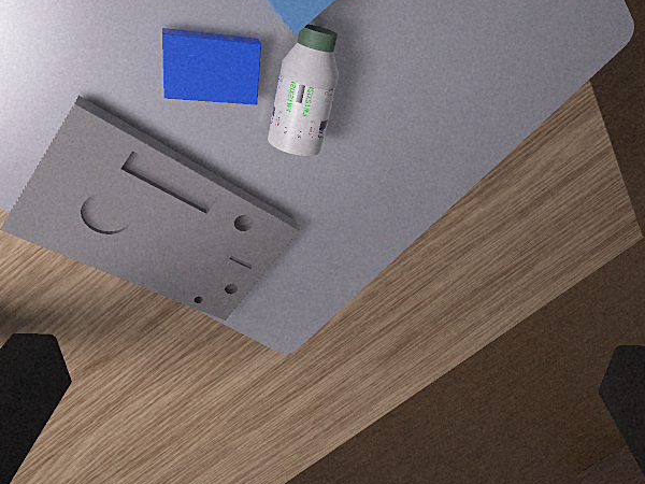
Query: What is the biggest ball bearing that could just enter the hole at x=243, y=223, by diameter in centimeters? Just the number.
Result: 2
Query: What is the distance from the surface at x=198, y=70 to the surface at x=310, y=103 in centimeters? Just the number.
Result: 9
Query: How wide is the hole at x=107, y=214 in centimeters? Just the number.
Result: 4
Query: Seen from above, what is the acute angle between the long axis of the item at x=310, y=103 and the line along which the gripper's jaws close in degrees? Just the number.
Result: 76
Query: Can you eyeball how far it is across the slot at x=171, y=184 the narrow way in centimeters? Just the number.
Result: 2
